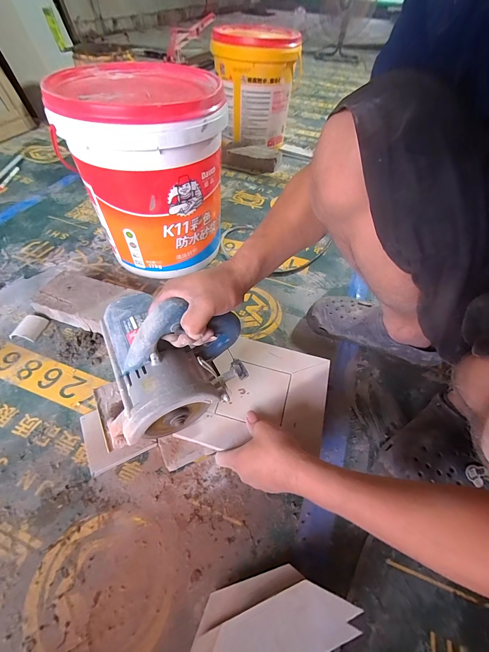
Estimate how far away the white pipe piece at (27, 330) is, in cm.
57.3
